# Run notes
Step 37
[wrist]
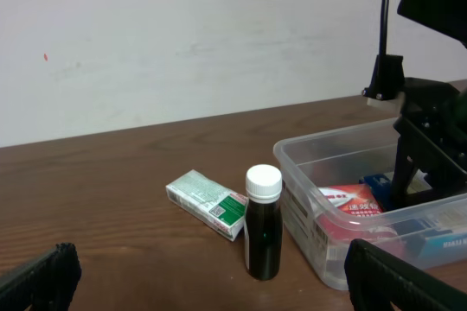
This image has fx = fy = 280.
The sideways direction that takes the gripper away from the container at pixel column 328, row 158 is left.
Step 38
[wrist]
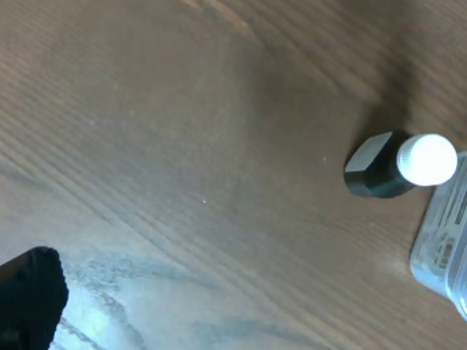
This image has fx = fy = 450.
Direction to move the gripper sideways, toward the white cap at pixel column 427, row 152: right.
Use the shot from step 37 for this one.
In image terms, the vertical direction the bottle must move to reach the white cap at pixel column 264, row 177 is up.
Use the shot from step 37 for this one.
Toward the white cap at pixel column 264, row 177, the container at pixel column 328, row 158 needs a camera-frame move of 0.10 m to the left, 0.01 m down and 0.10 m back.
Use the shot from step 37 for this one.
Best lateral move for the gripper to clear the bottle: left.
